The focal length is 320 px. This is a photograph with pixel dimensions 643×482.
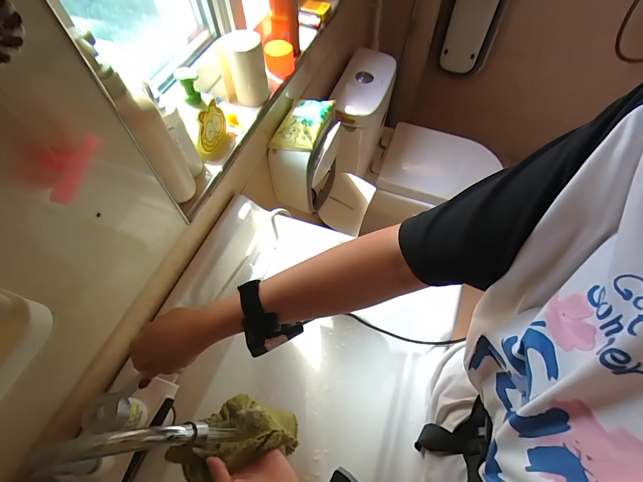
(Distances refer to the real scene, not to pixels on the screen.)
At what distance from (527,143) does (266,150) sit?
4.950 feet

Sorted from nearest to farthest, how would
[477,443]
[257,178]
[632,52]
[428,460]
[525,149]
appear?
[477,443] < [428,460] < [257,178] < [632,52] < [525,149]

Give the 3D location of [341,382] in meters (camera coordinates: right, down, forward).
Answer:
(0.038, 0.273, 0.622)

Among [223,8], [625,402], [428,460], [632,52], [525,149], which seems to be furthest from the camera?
[525,149]

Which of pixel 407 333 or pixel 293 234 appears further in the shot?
pixel 293 234

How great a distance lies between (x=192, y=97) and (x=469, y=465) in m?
0.613

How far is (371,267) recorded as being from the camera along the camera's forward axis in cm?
31.9

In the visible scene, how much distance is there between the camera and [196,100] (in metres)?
0.531

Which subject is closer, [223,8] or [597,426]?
[597,426]

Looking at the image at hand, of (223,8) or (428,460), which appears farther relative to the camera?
(223,8)

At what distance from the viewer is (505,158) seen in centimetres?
169.2

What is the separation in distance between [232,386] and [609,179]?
28.28 inches

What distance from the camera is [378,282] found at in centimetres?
32.5

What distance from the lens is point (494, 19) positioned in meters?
1.215

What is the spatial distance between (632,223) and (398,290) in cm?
18.6

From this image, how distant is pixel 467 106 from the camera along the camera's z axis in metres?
1.547

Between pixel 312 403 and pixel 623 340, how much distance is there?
1.799 ft

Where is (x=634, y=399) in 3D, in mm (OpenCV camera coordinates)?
(169, 85, 174)

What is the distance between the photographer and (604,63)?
1.407 m

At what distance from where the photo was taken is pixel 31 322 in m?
0.201

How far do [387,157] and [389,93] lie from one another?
0.788 ft

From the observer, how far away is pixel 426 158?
4.052 feet

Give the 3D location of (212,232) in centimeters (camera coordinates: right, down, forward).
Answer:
(-20.0, -1.6, 59.2)
